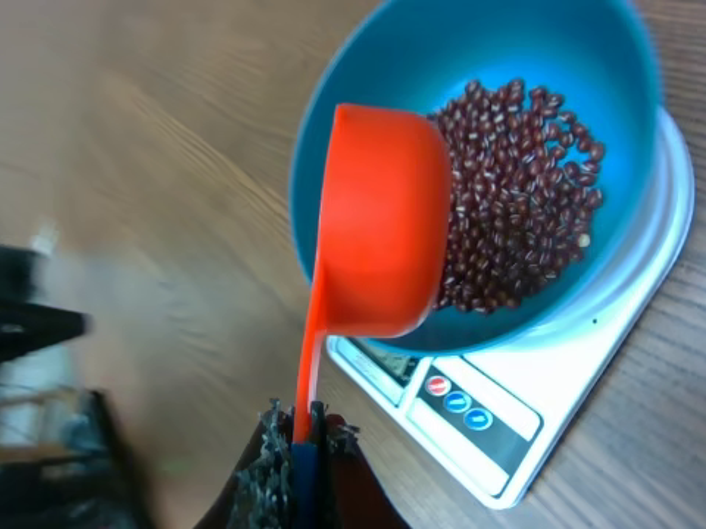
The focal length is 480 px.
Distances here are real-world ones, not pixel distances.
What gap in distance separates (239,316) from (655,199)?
13.36 inches

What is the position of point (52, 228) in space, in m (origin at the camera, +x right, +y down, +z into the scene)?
(-0.568, -0.068, 0.856)

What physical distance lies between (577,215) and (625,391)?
0.295 ft

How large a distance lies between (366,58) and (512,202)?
0.104m

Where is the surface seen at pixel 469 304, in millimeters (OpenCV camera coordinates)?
(57, 20, 241)

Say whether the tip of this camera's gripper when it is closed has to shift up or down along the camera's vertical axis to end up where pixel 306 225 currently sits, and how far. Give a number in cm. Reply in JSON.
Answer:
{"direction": "up", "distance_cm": 5.5}

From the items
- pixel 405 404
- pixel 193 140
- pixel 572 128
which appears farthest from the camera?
pixel 193 140

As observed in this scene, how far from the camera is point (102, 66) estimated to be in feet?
2.600

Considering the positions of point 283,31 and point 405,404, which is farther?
point 283,31

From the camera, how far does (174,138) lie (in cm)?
57.6

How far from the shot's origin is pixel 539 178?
0.228m

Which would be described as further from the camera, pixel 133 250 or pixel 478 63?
pixel 133 250

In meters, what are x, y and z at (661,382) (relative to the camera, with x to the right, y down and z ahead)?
(0.140, 0.054, 0.227)

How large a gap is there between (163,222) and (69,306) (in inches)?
12.34

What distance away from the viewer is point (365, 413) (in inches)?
13.07

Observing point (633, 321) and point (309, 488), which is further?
point (633, 321)

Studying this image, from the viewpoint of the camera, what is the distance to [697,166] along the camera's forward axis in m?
0.229

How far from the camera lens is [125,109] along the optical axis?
694mm

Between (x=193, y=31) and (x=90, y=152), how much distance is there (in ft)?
1.079

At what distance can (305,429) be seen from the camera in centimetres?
8.0

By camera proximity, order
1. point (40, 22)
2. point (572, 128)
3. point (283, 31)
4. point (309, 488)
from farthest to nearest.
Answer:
point (40, 22), point (283, 31), point (572, 128), point (309, 488)

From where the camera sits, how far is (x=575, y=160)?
0.221 meters

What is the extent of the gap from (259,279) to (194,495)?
0.727 feet

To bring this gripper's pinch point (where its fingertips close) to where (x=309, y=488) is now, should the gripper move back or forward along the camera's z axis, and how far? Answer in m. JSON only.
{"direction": "back", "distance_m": 0.023}

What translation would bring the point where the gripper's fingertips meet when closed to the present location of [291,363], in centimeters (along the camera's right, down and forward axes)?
(-4.3, 4.6, 29.2)

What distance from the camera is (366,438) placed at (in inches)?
12.92

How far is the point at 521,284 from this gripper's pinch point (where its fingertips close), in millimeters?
160
